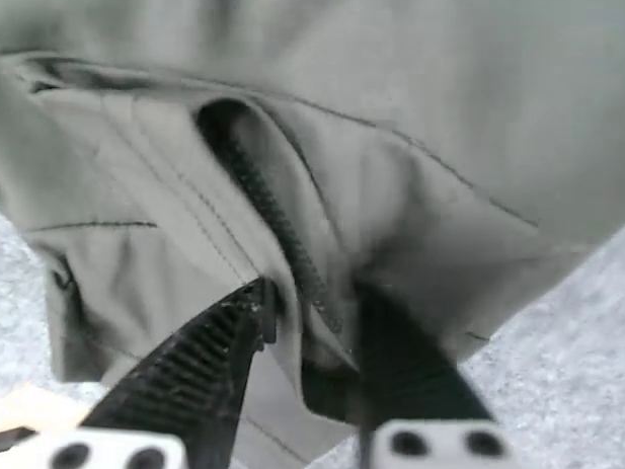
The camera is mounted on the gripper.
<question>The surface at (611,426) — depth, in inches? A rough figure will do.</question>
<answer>6in from the camera.</answer>
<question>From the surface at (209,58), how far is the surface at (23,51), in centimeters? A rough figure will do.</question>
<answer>Roughly 4cm.</answer>
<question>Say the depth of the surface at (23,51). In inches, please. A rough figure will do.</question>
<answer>About 4in from the camera.</answer>
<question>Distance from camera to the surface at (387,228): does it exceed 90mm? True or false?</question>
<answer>True</answer>
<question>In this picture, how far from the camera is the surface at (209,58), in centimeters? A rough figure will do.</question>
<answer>Its depth is about 11cm.</answer>
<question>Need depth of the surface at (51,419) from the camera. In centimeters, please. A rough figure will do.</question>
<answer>Somewhere near 18cm.</answer>
